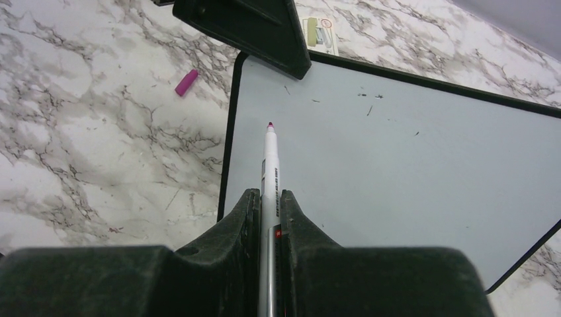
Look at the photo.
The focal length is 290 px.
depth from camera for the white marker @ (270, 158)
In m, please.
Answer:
0.159 m
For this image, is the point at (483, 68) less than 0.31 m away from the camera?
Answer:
nope
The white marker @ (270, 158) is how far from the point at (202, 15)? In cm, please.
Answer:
9.5 cm
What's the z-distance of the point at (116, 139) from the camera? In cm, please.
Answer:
34.6 cm
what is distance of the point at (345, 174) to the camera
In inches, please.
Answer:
9.6 in
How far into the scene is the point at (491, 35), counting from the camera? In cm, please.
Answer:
51.1 cm
